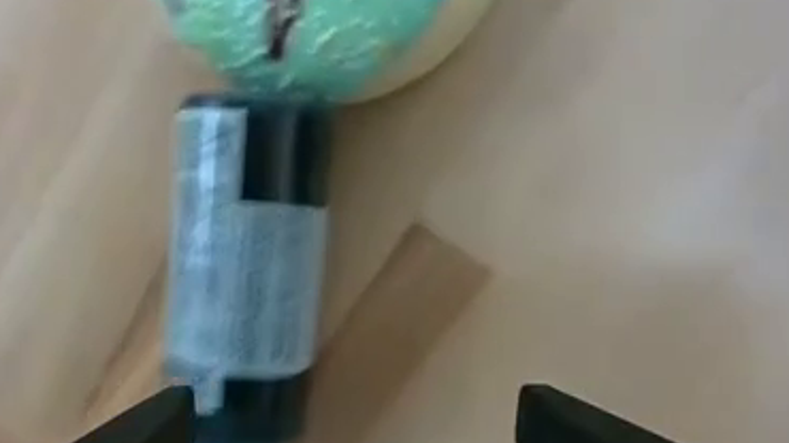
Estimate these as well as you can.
Q: Which way does the white label at (239, 335) travel if it's shoved inward, toward the photo's middle, right or left?
A: right
Q: Would the white label at (239, 335) be cut away before the middle if you cropped the photo bit by bit from its right side?
A: no
